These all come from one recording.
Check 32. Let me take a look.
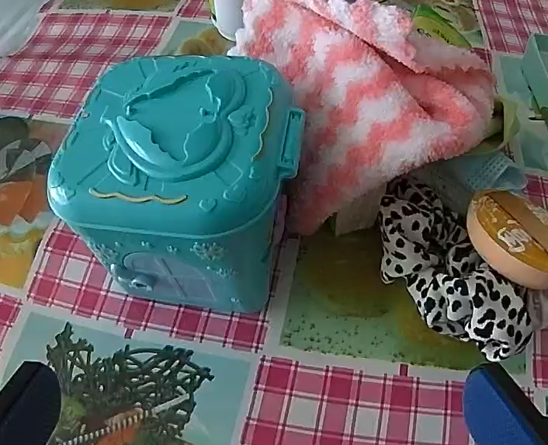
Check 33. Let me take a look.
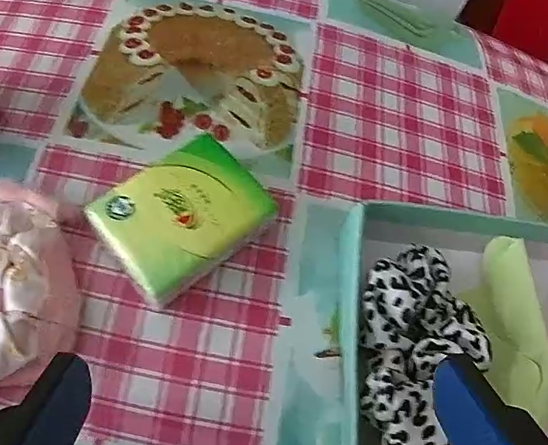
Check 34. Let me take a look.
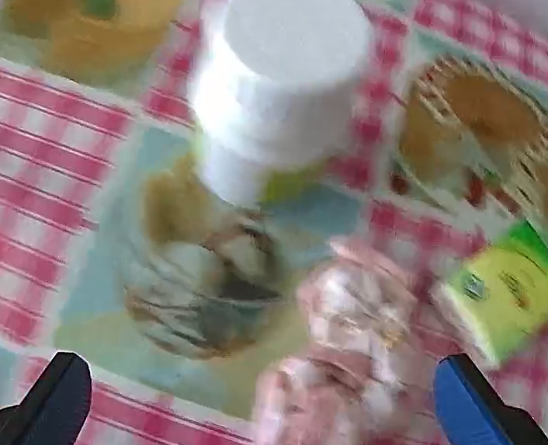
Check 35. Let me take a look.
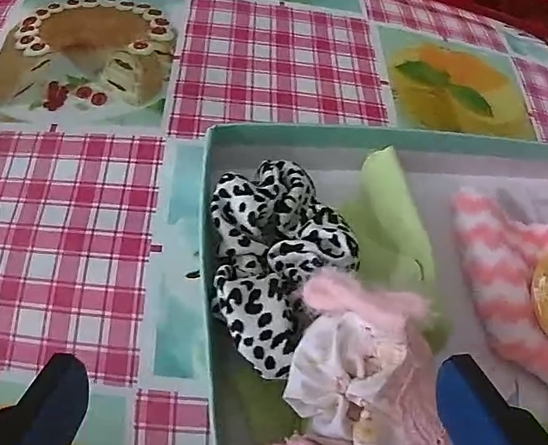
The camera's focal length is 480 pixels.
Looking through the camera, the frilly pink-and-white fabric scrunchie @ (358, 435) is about 0.127 metres away.
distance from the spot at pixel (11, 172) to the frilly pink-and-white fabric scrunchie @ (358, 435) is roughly 0.197 metres
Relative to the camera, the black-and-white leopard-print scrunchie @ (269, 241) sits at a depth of 0.187 metres.
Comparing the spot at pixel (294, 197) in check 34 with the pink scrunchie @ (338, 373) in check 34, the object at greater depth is the spot at pixel (294, 197) in check 34.
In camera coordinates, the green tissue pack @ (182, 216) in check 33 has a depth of 0.179 metres.
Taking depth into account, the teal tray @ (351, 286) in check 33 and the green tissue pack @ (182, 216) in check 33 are 0.069 metres apart.
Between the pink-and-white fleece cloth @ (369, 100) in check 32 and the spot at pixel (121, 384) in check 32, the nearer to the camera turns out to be the pink-and-white fleece cloth @ (369, 100) in check 32.
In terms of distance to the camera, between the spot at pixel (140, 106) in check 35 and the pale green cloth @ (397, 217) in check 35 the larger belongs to the spot at pixel (140, 106) in check 35.
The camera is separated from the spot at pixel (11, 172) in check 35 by 0.211 metres.
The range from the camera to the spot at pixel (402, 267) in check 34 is 0.220 metres.
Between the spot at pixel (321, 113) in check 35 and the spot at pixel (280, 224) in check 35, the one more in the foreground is the spot at pixel (280, 224) in check 35.
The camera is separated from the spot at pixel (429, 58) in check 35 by 0.303 metres.
